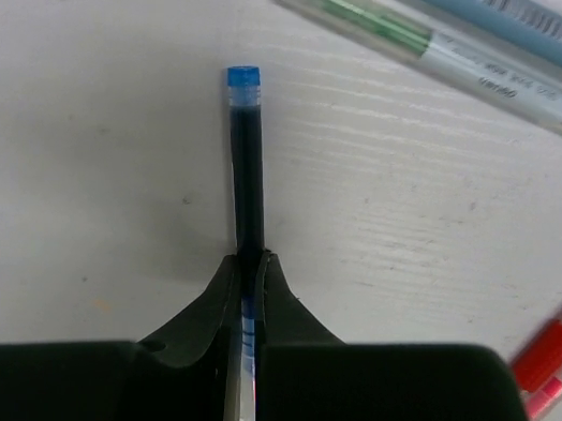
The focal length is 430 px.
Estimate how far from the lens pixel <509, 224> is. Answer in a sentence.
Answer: The range from the camera to pixel <509, 224> is 14.8 centimetres.
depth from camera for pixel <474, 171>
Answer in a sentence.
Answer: The camera sees pixel <474, 171> at a depth of 14.0 centimetres.
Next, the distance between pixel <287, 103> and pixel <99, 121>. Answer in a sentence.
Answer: The estimated distance from pixel <99, 121> to pixel <287, 103> is 5.9 centimetres.
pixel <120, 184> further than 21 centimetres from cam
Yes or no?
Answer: No
